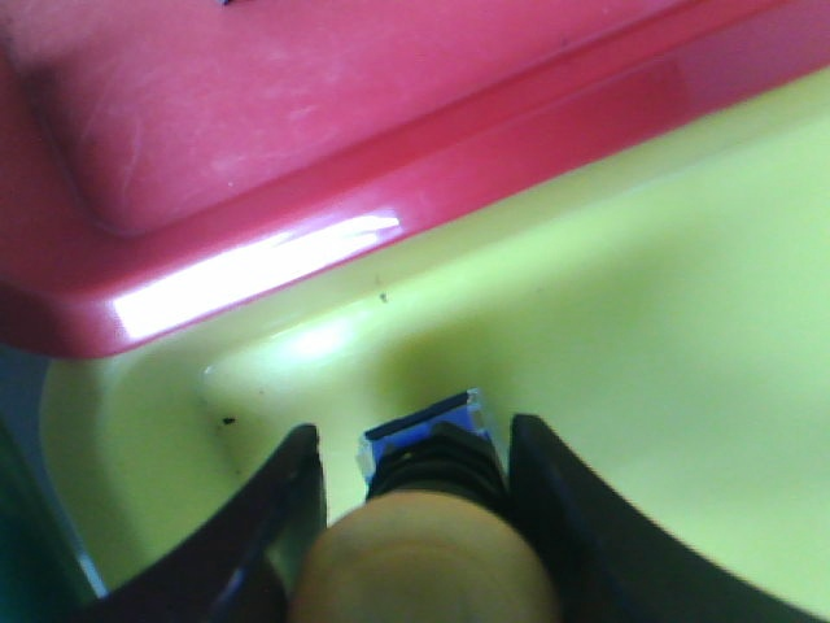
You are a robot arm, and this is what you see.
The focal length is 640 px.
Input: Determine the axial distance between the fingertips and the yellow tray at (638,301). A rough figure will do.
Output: I'd say 5 cm.
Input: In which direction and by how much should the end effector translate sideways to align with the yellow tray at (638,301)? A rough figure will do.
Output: Best guess: 5 cm right.
